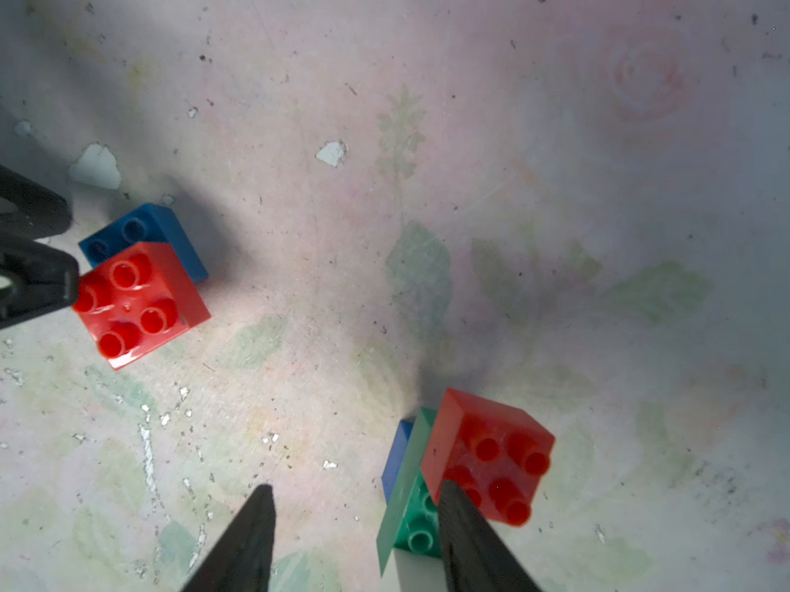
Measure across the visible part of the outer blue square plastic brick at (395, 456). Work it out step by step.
True size ≈ 3.5 cm
Opposite edges: (384, 493), (407, 420)
Apparent size = √((407 - 384)² + (493 - 420)²) = 77 px
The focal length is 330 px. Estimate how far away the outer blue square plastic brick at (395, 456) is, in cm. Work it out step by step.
Depth = focal length · true size / apparent size = 330 · 3.5 / 77 = 15.0 cm
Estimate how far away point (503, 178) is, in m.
0.151
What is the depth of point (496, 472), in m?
0.103
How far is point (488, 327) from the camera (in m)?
0.160
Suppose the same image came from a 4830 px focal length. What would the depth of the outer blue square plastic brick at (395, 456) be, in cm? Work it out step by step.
Depth = focal length · true size / apparent size = 4830 · 3.5 / 77 = 219.5 cm
